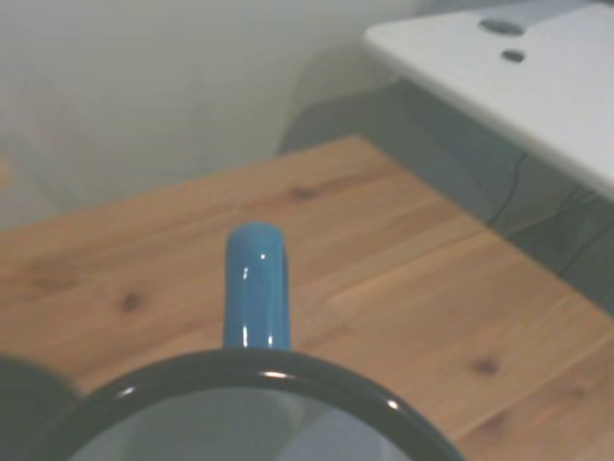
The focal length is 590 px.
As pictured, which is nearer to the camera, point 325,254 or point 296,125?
point 325,254

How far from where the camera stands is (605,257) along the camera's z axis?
154.0 centimetres

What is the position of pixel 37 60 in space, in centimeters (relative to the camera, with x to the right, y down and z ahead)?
(-29.2, -19.0, 65.2)

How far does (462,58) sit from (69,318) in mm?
570

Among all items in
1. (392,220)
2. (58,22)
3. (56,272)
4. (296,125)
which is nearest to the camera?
(56,272)

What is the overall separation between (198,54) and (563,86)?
0.450m

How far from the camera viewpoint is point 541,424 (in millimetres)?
367

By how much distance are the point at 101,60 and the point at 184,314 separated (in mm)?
415

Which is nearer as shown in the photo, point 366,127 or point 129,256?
point 129,256

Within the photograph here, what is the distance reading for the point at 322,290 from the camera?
434 mm

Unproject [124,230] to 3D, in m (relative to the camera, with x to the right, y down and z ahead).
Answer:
(-0.141, -0.002, 0.462)

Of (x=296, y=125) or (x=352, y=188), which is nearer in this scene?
(x=352, y=188)

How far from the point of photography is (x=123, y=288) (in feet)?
1.371

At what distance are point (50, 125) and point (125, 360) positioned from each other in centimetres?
43.7

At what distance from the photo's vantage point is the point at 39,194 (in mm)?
756

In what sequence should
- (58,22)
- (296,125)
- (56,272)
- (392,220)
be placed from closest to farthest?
(56,272)
(392,220)
(58,22)
(296,125)

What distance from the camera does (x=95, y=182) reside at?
31.18 inches

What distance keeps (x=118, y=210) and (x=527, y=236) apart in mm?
1364

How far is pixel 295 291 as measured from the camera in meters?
0.431

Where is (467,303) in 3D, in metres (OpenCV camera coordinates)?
(0.120, 0.052, 0.439)

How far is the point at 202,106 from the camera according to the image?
0.813 metres

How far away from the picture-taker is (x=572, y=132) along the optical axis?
24.52 inches

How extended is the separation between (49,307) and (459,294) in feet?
0.954
